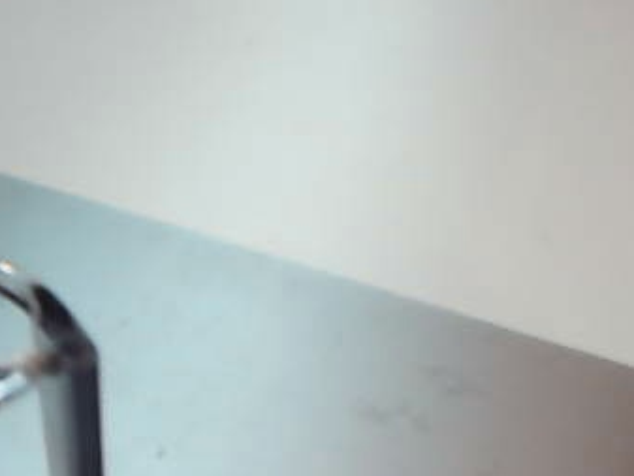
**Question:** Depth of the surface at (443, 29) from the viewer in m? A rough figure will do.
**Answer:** roughly 0.45 m

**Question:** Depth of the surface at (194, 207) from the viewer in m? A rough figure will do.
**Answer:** roughly 0.32 m

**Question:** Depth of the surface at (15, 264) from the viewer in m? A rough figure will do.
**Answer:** roughly 0.26 m

